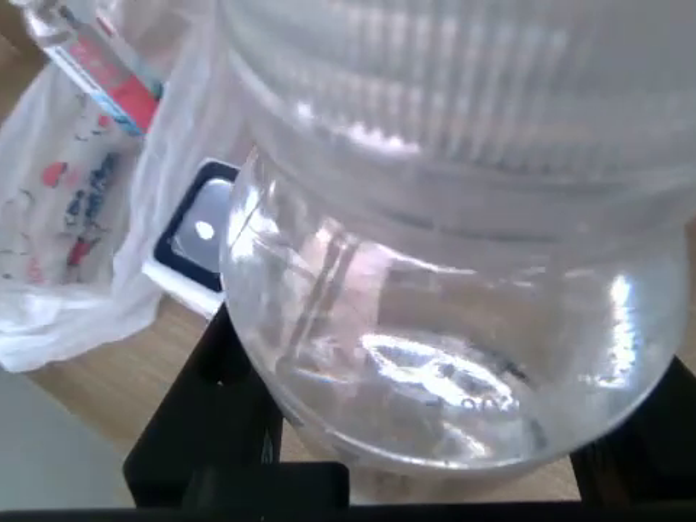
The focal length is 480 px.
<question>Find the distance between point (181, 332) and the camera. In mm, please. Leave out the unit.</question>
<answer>397</answer>
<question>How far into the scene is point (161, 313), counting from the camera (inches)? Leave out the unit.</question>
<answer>16.3</answer>
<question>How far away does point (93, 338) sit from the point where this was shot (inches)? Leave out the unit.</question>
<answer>15.7</answer>
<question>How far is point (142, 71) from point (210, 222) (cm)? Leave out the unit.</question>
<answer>20.7</answer>
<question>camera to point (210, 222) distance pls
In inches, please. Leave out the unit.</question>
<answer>14.2</answer>
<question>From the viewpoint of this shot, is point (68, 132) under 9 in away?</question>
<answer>No</answer>
